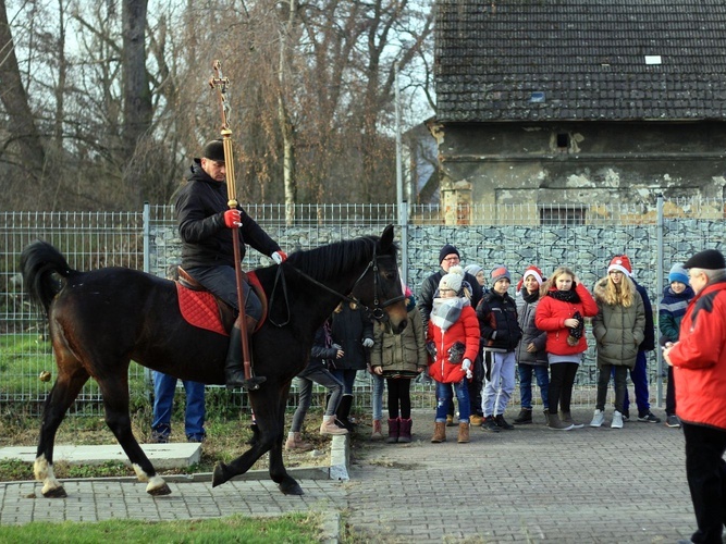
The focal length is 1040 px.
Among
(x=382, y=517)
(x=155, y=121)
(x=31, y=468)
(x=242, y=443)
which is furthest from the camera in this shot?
(x=155, y=121)

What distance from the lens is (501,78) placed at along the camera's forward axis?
23562mm

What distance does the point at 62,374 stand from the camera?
28.5 feet

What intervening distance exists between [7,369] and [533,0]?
17396mm

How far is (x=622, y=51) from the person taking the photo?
24.5 meters

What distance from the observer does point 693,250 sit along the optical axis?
14.8 metres

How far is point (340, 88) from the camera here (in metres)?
23.2

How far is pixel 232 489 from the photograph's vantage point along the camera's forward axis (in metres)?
8.73

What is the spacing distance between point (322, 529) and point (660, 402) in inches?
312

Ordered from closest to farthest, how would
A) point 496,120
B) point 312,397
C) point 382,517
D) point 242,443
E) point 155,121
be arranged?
point 382,517
point 242,443
point 312,397
point 496,120
point 155,121

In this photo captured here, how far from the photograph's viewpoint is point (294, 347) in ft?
28.7

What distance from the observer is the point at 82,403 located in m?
12.8

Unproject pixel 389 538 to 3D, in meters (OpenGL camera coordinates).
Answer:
(0.18, -1.84, -7.21)

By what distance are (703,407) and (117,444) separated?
6479 mm

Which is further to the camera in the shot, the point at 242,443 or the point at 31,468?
the point at 242,443

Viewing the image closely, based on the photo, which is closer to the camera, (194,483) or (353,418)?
(194,483)

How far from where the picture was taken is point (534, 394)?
14432 millimetres

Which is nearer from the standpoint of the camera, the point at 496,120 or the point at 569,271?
the point at 569,271

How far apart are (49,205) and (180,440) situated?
1849 cm

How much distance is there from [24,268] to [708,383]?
5.37 metres

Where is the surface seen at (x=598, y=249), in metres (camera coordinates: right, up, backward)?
(3.33, 0.32, -14.71)

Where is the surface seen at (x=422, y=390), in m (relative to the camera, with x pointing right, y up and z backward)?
(0.82, -1.62, -14.28)

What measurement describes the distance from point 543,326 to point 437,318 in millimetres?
1600
